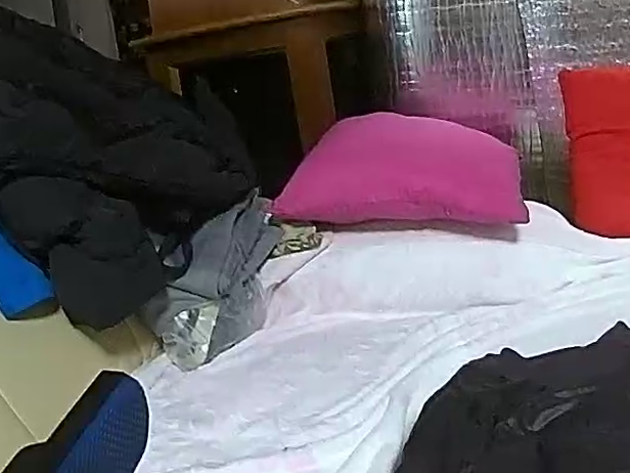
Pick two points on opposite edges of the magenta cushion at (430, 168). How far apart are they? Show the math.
Real size ≈ 35.7 cm
Edge pixels: (298, 167), (519, 169)
Size in pixels = √((519 − 298)² + (169 − 167)²) = 221 px
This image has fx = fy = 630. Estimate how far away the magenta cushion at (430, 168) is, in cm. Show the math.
Distance from the camera = focal length × real size ÷ size in pixels = 630 × 35.7 ÷ 221 = 101.8 cm
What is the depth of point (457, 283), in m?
0.916
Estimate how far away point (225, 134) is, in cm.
110.5
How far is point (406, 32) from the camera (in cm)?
132.3
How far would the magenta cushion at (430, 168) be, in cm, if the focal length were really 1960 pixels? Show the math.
Distance from the camera = focal length × real size ÷ size in pixels = 1960 × 35.7 ÷ 221 = 316.6 cm
